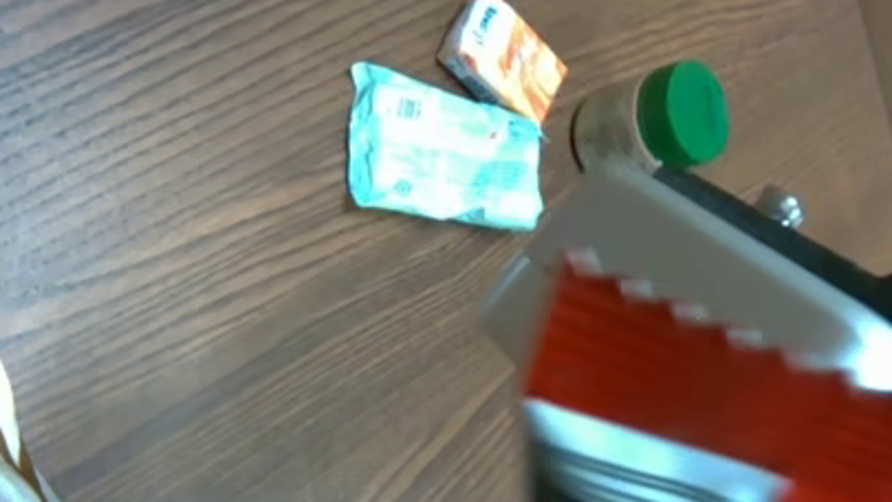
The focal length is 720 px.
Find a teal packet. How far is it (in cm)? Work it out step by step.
Pixel: (443, 150)
Edges: (351, 132), (538, 164)
Apparent size = √((538 − 351)² + (164 − 132)²) = 190 px
Real size ≈ 11.3 cm
Distance = focal length × real size / apparent size = 720 × 11.3 / 190 = 42.8 cm
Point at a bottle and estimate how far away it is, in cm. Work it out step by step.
Pixel: (653, 119)
Edges: (575, 141), (724, 104)
Apparent size = √((724 − 575)² + (141 − 104)²) = 154 px
Real size ≈ 10.0 cm
Distance = focal length × real size / apparent size = 720 × 10.0 / 154 = 46.8 cm
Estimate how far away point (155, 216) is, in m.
0.334
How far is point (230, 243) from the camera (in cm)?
35.5
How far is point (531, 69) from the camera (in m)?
0.449
